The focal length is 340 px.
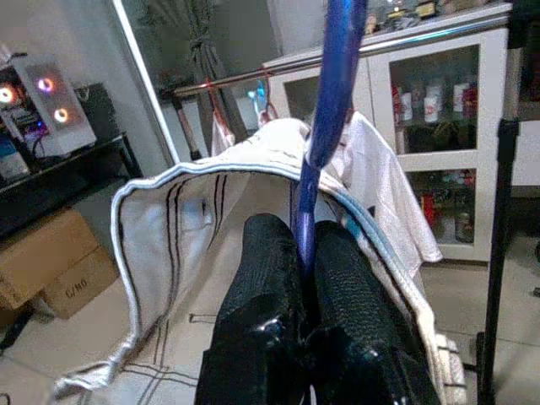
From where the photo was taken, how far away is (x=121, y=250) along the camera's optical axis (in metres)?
0.131

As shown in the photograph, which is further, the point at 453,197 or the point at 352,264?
the point at 453,197

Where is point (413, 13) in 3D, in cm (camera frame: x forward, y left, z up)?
(98.8, -41.7, 54.1)

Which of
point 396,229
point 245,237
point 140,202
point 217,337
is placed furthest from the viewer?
point 396,229

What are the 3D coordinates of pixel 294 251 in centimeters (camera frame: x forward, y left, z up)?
(7.6, -0.6, -1.2)

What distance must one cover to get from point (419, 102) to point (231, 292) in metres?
1.141

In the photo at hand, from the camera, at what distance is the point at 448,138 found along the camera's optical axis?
105.9 centimetres

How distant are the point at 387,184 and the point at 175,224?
503 millimetres

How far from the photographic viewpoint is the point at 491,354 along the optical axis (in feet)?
2.551

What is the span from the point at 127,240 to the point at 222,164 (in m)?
0.052

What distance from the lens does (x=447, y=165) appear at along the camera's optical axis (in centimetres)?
106.5

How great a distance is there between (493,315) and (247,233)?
86.0 cm

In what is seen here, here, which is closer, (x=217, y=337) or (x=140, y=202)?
(x=217, y=337)

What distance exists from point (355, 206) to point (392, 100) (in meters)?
1.050

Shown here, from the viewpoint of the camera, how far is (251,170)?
10.4 cm

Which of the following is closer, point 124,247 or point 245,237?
point 245,237

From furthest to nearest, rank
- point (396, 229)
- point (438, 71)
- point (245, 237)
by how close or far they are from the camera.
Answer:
point (438, 71) → point (396, 229) → point (245, 237)

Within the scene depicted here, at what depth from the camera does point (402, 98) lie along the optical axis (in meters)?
1.061

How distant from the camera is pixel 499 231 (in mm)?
653

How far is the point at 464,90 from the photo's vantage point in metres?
0.991

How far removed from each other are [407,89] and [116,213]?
3.623 feet

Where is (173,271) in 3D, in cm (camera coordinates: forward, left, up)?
(14.5, 4.1, -3.1)

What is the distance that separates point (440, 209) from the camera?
3.869 ft
